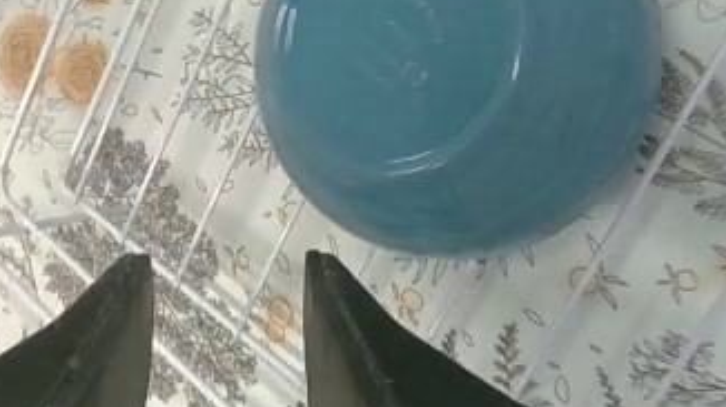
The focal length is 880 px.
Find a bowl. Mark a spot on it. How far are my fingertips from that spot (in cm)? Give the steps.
Where the fingertips would meet: at (226, 273), depth ≈ 14.9 cm
Bowl: at (459, 41), depth ≈ 21.5 cm
Forward = object depth - fingertip depth = 21.5 - 14.9 = 6.6 cm
Right of the fingertips ≈ 5.7 cm
Down from the fingertips ≈ -4.9 cm
Straight-line distance = sqrt(forward^2 + right^2 + down^2) = sqrt(6.6^2 + 5.7^2 + (-4.9)^2) = 10.0 cm
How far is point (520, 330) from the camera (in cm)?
27.0
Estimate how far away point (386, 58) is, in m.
0.23
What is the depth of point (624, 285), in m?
0.25
